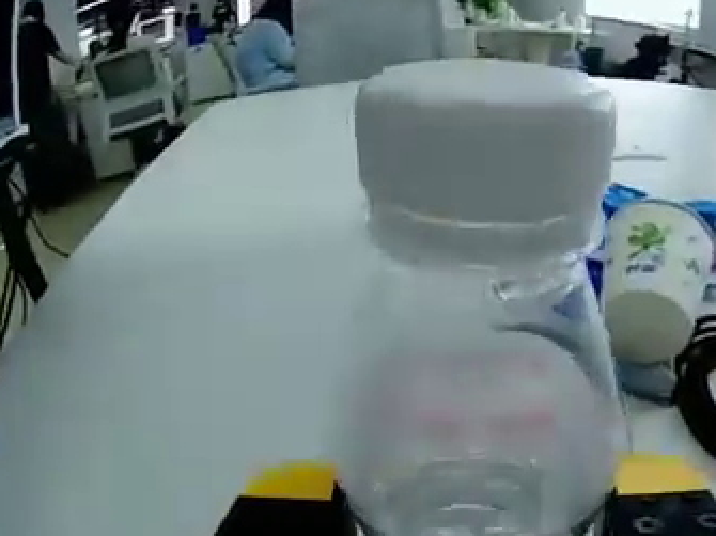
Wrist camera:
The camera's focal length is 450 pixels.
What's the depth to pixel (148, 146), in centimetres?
275.9
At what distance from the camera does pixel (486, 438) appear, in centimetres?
6.1
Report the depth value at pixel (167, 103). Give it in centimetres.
233.8
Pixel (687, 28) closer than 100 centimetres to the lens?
no
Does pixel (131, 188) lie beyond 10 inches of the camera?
yes
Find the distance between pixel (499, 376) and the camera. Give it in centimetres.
6.0
